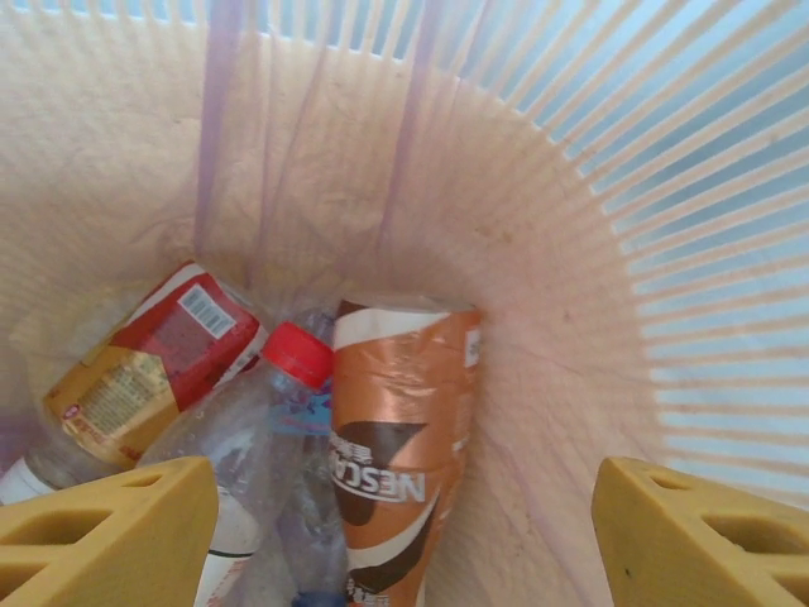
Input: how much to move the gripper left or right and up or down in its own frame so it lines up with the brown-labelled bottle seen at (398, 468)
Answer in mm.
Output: Move the gripper 3 mm to the left and 67 mm down.
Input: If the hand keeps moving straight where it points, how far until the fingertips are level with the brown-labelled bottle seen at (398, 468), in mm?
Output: 69 mm in the pointing direction.
